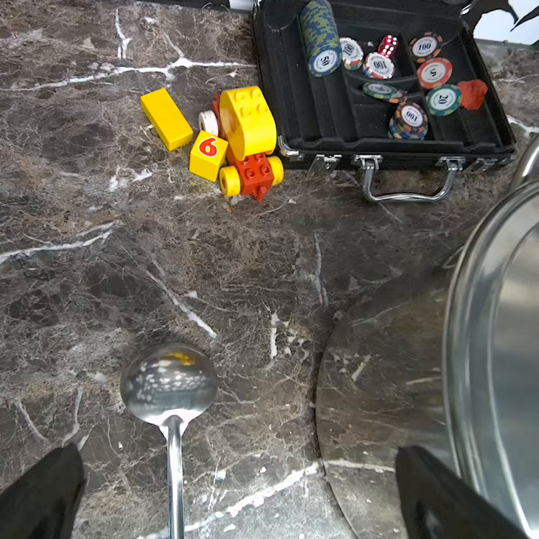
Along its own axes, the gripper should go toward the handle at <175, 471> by 1.7 inches to the left and 5.1 inches down.
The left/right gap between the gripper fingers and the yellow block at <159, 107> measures 3.1 inches to the left.
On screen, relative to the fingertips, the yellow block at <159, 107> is higher.
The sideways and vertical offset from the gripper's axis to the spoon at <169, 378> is 2.0 inches to the left and 3.2 inches down.
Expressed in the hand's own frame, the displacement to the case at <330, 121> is 4.1 inches to the right, 2.6 inches up and 13.3 inches forward.
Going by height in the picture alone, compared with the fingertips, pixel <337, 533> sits lower.
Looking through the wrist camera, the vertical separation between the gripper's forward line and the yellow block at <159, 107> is 3.2 inches up.
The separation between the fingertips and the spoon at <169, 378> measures 6.0 inches.
